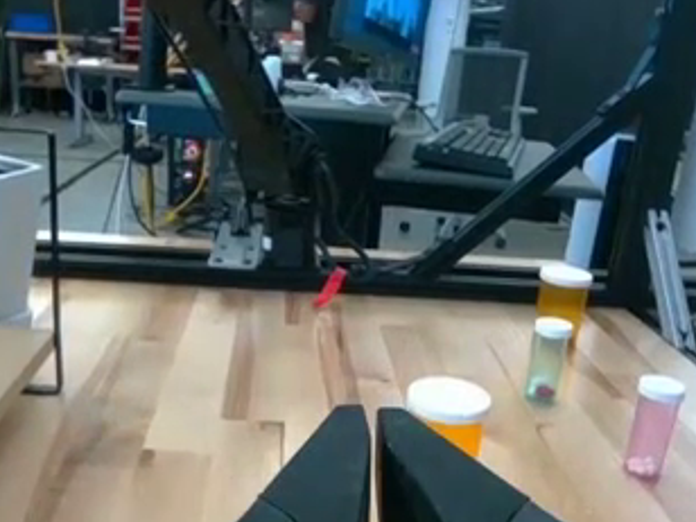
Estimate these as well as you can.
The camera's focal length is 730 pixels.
The point at x=423, y=396 has a depth from the camera of forty-four centimetres.
Seen from the camera, the point at x=683, y=333 lies at a depth of eighty-two centimetres.
The point at x=224, y=109 appears at a camera distance of sixty-five centimetres.
The vector from the point at x=224, y=109 to the point at x=683, y=333 has a length of fifty-five centimetres.
The point at x=486, y=520 is at a depth of seven centimetres.
The camera's distance to the point at x=342, y=340 comes out to seventy centimetres.
